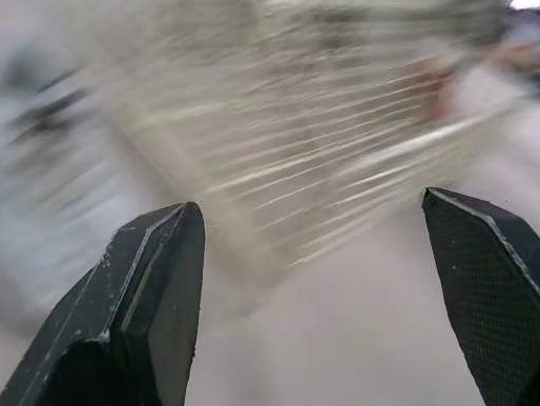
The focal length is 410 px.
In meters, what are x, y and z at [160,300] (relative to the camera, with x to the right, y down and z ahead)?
(-0.017, 0.015, 0.064)

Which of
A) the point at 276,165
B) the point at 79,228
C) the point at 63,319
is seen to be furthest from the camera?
the point at 276,165

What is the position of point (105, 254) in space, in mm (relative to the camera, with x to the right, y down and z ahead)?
(-26, 8, 68)

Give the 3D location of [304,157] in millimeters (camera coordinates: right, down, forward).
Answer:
(28, -38, 342)

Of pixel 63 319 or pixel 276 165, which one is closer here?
pixel 63 319

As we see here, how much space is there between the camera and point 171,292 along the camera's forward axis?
0.069 m

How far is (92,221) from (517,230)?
17.3 centimetres

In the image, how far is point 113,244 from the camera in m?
0.070

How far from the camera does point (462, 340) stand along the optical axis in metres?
0.086

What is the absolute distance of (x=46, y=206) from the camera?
0.194 metres

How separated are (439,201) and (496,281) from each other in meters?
0.025

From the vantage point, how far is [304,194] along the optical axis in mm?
310

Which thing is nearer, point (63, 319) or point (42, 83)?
point (63, 319)

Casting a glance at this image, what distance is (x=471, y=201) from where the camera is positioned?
3.27 inches

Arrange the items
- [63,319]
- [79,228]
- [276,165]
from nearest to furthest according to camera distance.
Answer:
1. [63,319]
2. [79,228]
3. [276,165]

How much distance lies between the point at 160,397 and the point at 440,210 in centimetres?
6.6

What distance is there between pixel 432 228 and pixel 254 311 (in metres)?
0.145

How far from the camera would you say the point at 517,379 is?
66mm

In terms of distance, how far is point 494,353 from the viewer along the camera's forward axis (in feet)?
0.238

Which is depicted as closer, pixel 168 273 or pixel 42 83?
pixel 168 273

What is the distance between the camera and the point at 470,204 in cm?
8.1

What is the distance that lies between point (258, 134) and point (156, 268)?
11.12 inches
